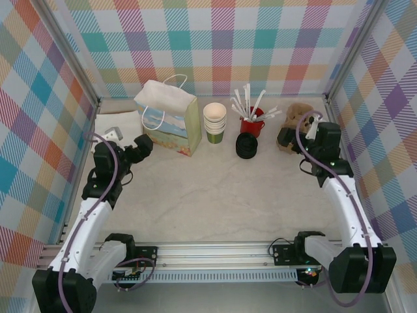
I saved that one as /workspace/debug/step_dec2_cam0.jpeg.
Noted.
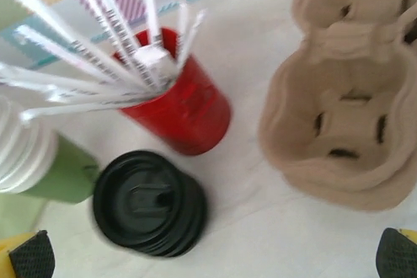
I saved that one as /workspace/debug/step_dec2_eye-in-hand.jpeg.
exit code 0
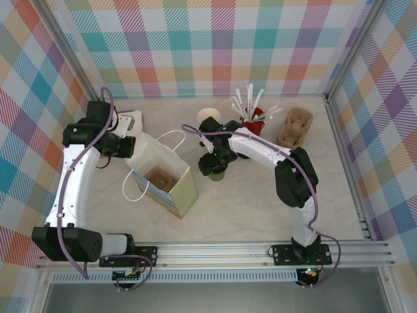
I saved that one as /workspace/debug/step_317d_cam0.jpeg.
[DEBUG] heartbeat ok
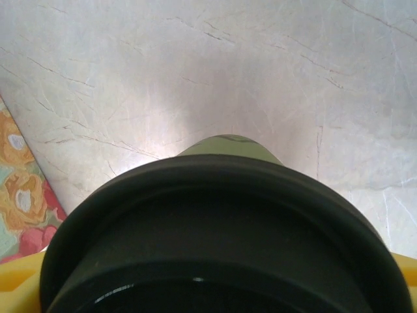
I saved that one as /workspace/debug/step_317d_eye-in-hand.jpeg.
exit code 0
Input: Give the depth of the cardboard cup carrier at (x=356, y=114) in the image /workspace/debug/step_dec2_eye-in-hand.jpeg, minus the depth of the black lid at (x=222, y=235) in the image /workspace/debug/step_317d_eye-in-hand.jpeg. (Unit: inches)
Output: 8.3
